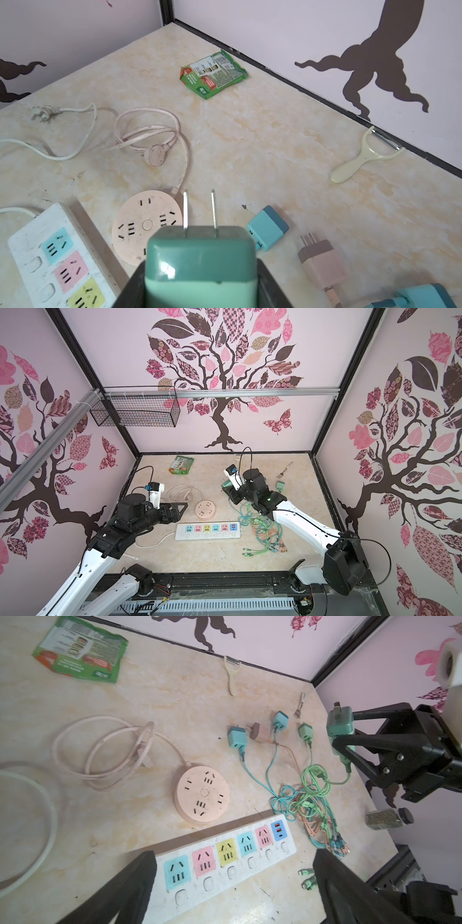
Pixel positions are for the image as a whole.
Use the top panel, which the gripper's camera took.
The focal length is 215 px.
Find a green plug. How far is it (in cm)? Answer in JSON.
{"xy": [200, 265], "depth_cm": 7.5}
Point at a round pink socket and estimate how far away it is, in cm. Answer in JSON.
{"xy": [146, 224], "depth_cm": 30.8}
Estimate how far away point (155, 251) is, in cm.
7.7
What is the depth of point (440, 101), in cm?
36.8
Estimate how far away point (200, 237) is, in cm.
7.9
